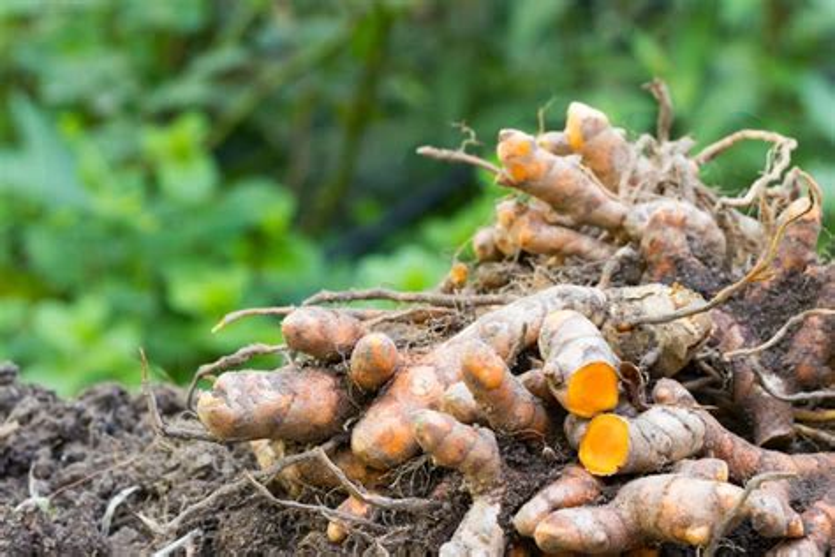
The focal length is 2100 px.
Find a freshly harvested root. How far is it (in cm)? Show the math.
Position in the image: (446, 371)
Endpoints: (353, 448), (591, 288)
Size in the image = √((591 - 353)² + (448 - 288)²) = 287 px
Actual size ≈ 9.7 cm
Depth = focal length × actual size / size in the image = 2100 × 9.7 / 287 = 71.0 cm
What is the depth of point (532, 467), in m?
0.680
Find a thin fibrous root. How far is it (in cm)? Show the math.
Position in the image: (737, 284)
Endpoints: (624, 330), (820, 203)
Size in the image = √((820 - 624)² + (330 - 203)²) = 234 px
Actual size ≈ 7.7 cm
Depth = focal length × actual size / size in the image = 2100 × 7.7 / 234 = 69.1 cm
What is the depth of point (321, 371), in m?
0.714
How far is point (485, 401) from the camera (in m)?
0.666
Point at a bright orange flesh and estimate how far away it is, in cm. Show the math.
Position in the image: (605, 445)
Endpoints: (596, 475), (615, 415)
Size in the image = √((615 - 596)² + (475 - 415)²) = 63 px
Actual size ≈ 2.0 cm
Depth = focal length × actual size / size in the image = 2100 × 2.0 / 63 = 66.7 cm
